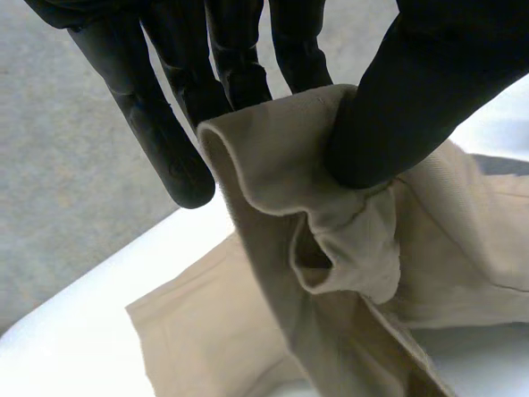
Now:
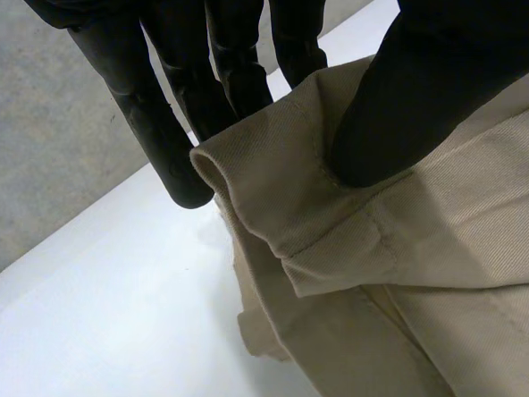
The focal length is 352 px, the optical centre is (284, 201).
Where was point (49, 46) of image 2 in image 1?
[80, 132]
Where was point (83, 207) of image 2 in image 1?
[94, 265]
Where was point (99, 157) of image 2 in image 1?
[112, 221]
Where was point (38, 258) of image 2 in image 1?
[51, 311]
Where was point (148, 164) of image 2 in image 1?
[154, 227]
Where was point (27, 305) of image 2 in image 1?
[40, 353]
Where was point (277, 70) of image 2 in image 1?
hidden
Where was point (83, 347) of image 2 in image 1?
[90, 389]
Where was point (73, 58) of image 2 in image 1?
[98, 140]
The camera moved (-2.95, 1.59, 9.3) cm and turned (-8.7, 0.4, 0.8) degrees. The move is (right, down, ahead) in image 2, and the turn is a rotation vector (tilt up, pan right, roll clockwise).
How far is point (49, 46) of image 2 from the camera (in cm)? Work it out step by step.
In image 1: (80, 132)
Lens distortion: small
Without the rotation = (80, 132) rotated by (8.7, -0.4, -0.8) degrees = (67, 77)
Disparity in y = 77 − 46 = 31 px
Pixels from centre = 77 − 201 = -124 px
Depth = (focal length × move down − pixels from centre × move ahead) / disparity = (352 × 1.59 − (-124) × 9.3) / 31 = (559.68 − (-1153.2)) / 31 = 1712.88 / 31 = 55.3 cm
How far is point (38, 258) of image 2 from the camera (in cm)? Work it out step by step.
In image 1: (51, 311)
Lens distortion: small
Without the rotation = (51, 311) rotated by (8.7, -0.4, -0.8) degrees = (57, 258)
Disparity in x = 57 − 38 = 19 px
Pixels from centre = 57 − 284 = -227 px
Depth = (focal length × move right − pixels from centre × move ahead) / disparity = (352 × (-2.95) − (-227) × 9.3) / 19 = (-1038.4 − (-2111.1)) / 19 = 1072.7 / 19 = 56.5 cm
